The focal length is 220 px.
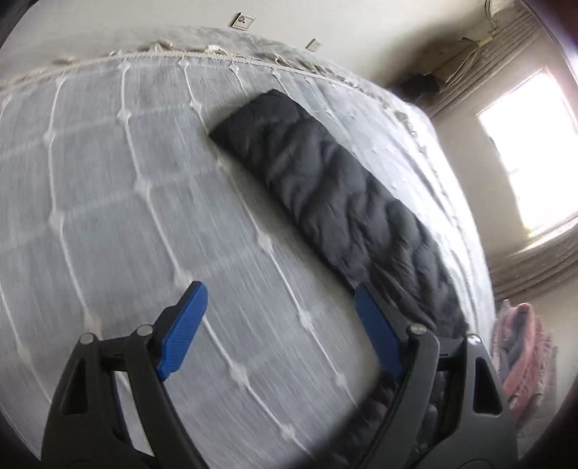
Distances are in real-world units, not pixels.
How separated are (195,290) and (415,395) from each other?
9.9cm

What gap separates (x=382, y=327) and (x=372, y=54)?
6.001 ft

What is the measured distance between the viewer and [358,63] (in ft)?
4.00

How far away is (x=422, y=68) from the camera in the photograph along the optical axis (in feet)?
4.05

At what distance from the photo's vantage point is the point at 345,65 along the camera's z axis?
1222 millimetres

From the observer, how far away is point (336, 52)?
106.9 centimetres

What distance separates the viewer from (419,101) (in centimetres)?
149.9

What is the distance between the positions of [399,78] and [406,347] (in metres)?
2.33

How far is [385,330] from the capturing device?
2.90 inches

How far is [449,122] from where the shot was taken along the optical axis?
150.7cm

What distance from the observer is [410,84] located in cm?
144.8

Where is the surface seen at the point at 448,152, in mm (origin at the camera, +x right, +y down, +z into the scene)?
(1693, -805, 1634)

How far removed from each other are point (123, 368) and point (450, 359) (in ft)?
0.39

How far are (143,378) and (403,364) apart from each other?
8.3 centimetres

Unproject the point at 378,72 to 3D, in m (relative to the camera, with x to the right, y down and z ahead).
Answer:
(0.827, -1.344, 1.364)

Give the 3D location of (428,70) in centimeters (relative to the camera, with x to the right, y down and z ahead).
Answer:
(129.7, -141.4, 119.2)

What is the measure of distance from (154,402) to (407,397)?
0.07 meters

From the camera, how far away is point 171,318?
0.252ft
